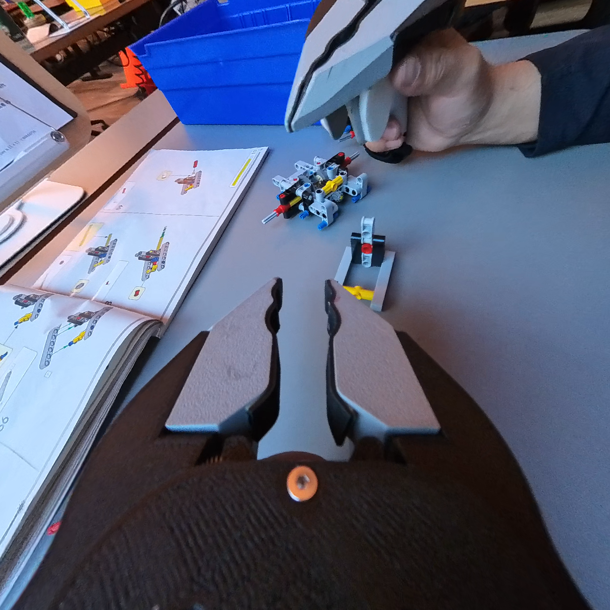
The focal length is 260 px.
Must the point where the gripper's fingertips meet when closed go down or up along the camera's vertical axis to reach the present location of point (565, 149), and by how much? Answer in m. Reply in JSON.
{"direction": "up", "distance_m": 0.127}

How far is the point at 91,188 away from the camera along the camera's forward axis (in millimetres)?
380

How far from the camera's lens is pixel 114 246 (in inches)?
11.20

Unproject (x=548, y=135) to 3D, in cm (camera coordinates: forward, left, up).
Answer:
(21.7, -20.6, 14.3)

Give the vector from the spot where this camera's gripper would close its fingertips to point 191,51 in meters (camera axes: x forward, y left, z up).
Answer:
(0.168, 0.142, 0.302)

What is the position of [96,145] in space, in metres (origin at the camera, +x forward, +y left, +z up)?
(0.467, 0.380, 0.290)

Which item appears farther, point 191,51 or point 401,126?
point 191,51

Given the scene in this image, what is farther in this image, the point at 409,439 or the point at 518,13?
the point at 518,13

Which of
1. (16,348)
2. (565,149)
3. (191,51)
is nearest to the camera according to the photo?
(16,348)

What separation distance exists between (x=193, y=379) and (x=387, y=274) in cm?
16.0

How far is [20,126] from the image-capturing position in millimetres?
288

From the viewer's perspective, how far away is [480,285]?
182 mm

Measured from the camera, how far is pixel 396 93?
19.0 centimetres

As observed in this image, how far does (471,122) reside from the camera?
0.208 metres

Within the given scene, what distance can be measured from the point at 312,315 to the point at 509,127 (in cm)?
23.5

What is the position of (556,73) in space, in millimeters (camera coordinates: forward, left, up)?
(195, -192, 176)

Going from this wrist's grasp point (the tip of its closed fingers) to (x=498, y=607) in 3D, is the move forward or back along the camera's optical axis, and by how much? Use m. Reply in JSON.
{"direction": "back", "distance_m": 0.115}

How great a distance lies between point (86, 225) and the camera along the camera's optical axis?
33.0 centimetres

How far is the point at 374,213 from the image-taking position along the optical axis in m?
0.239

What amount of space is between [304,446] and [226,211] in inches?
9.41

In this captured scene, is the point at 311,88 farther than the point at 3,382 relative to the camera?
No

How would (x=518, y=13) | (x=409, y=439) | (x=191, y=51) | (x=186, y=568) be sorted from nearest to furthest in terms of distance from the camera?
(x=186, y=568) → (x=409, y=439) → (x=191, y=51) → (x=518, y=13)

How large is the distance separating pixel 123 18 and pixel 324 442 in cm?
231.9

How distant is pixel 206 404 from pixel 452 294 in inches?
7.01

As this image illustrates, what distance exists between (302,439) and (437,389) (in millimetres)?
107

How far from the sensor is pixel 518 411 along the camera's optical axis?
5.51 inches

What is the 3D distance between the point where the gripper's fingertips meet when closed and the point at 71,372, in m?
0.184
